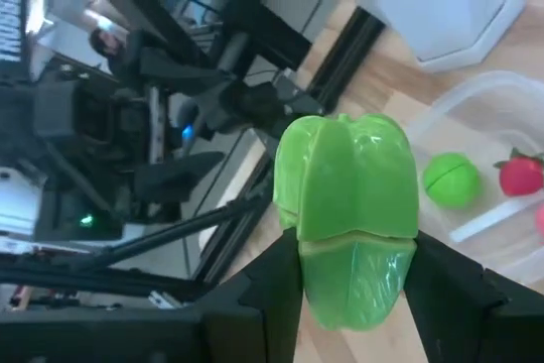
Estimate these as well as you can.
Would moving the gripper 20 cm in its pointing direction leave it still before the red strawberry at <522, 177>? nope
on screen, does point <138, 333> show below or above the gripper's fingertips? below
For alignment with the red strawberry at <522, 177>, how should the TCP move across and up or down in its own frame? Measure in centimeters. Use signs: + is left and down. [-14.6, 2.9]
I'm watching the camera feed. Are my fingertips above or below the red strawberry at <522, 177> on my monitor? below
